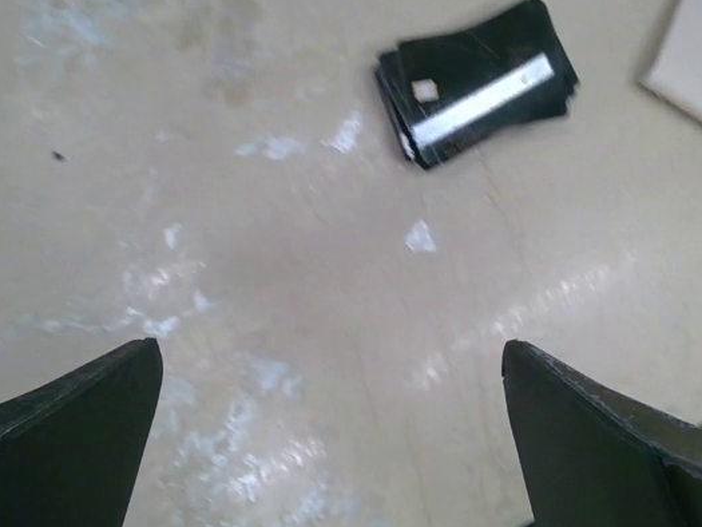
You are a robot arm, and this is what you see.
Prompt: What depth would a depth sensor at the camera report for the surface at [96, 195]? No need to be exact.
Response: The camera's distance to the surface at [96, 195] comes out to 0.30m.

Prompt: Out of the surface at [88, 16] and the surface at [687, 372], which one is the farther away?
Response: From the camera's viewpoint, the farther of the surface at [88, 16] and the surface at [687, 372] is the surface at [687, 372].

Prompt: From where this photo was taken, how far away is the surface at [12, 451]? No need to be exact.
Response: The z-distance from the camera to the surface at [12, 451] is 0.08m.

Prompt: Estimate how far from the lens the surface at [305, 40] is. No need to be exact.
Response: The image puts the surface at [305, 40] at a depth of 0.31m.

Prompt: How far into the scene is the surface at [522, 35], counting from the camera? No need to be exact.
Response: The surface at [522, 35] lies at roughly 0.30m from the camera.

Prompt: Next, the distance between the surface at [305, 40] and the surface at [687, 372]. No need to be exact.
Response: Measured point to point, the surface at [305, 40] and the surface at [687, 372] are 0.30m apart.

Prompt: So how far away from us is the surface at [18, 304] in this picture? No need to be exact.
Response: In this image, the depth of the surface at [18, 304] is roughly 0.30m.

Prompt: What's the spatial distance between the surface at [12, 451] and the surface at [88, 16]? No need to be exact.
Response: The Euclidean distance from the surface at [12, 451] to the surface at [88, 16] measures 0.27m.

